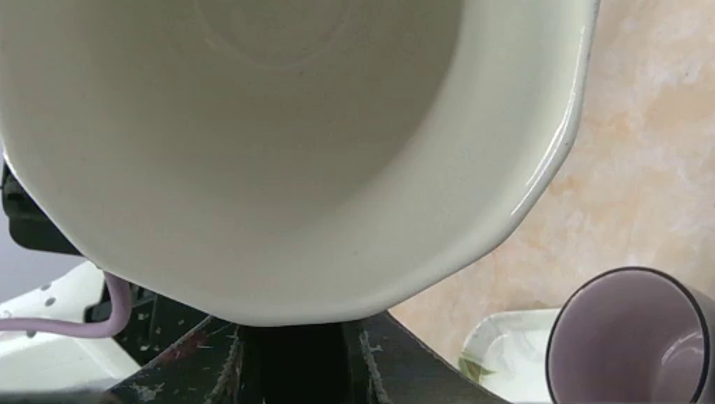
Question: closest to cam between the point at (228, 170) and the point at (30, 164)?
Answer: Weighing the point at (228, 170) against the point at (30, 164) for camera distance, the nearer is the point at (30, 164).

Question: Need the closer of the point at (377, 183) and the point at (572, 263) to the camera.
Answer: Of the two, the point at (377, 183) and the point at (572, 263), the one nearest the camera is the point at (377, 183).

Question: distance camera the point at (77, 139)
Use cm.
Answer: The point at (77, 139) sits 8.9 centimetres from the camera.

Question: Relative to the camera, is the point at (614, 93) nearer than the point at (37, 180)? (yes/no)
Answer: no

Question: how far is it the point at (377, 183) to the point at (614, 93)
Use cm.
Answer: The point at (377, 183) and the point at (614, 93) are 43.7 centimetres apart.

